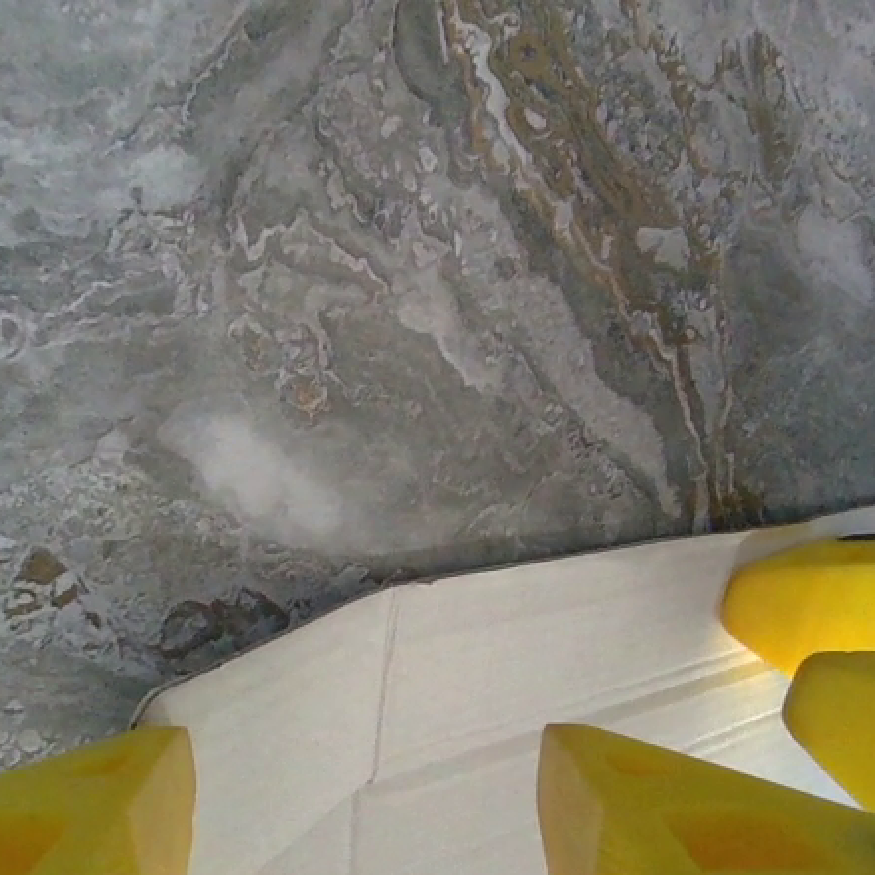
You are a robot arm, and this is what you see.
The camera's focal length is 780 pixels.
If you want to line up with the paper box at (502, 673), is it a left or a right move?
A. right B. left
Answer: A
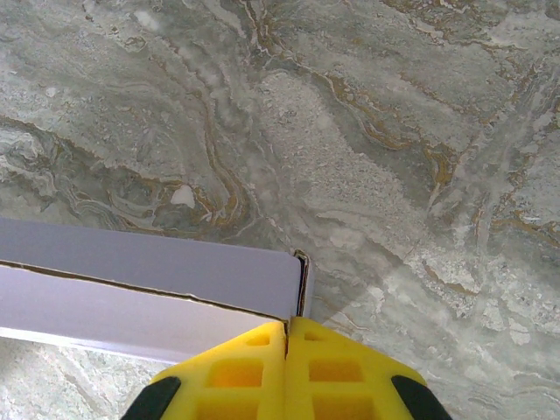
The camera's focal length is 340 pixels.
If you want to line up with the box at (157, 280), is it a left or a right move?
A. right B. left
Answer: B
